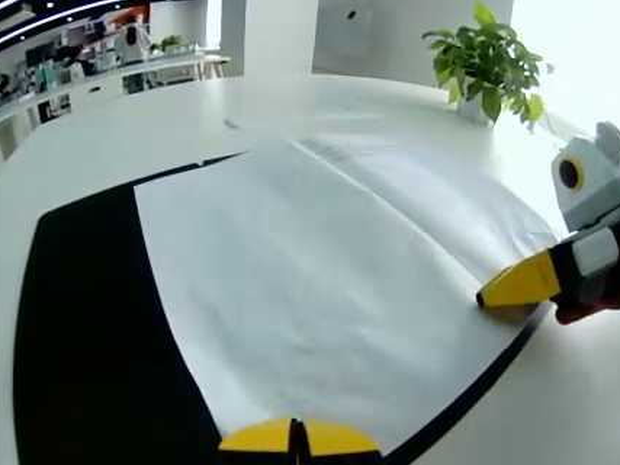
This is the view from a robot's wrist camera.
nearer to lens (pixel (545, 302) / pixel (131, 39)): Pixel (545, 302)
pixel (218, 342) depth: 5.5 in
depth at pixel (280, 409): 4.5 in
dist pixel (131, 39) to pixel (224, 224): 181.3 in
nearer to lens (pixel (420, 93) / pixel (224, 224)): Pixel (224, 224)
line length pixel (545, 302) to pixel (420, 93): 41.0 in
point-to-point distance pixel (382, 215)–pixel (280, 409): 6.6 in
